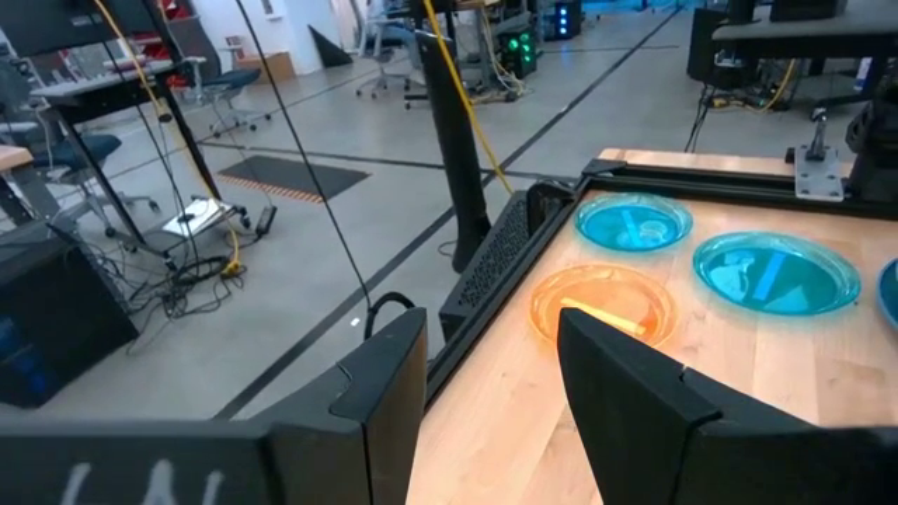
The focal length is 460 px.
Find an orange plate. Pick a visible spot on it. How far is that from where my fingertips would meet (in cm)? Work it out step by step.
Where the fingertips would meet: pixel (494, 336), depth ≈ 11.0 cm
Orange plate: pixel (606, 289), depth ≈ 53.9 cm
Forward = object depth - fingertip depth = 53.9 - 11.0 = 42.9 cm
Right of the fingertips ≈ 17.3 cm
Down from the fingertips ≈ 2.0 cm
Total distance = sqrt(forward^2 + right^2 + down^2) = sqrt(42.9^2 + 17.3^2 + 2.0^2) = 46.3 cm
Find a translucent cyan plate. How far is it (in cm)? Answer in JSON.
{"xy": [775, 272], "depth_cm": 51.5}
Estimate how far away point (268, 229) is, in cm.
283.2
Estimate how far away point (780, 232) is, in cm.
58.1
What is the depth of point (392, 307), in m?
1.738
